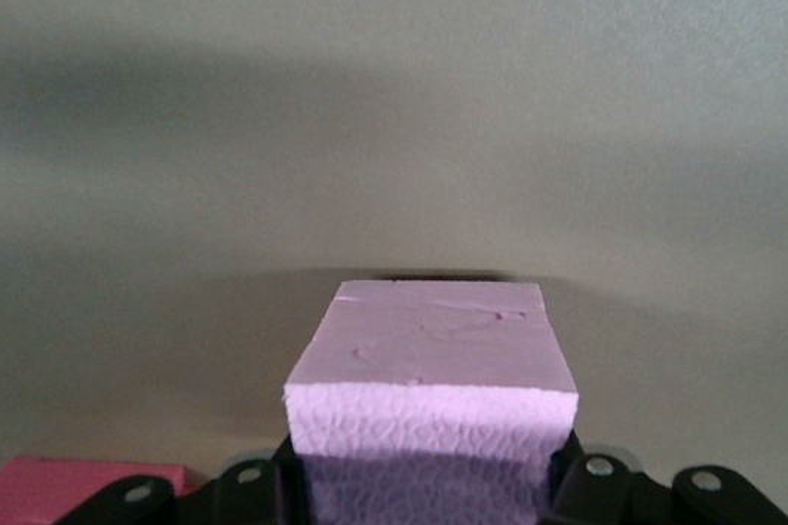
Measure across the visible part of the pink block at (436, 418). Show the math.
Real size: about 5.9 cm
Endpoints: (288, 418), (573, 418)
Size in pixels = 573 - 288 = 285 px
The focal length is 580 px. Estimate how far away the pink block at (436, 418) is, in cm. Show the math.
Distance from the camera = focal length * real size / size in pixels = 580 * 5.9 / 285 = 12.0 cm
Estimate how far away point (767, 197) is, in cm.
19.2
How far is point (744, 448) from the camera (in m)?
0.22
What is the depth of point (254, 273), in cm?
19.0
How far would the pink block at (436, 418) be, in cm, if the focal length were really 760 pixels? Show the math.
Distance from the camera = focal length * real size / size in pixels = 760 * 5.9 / 285 = 15.7 cm
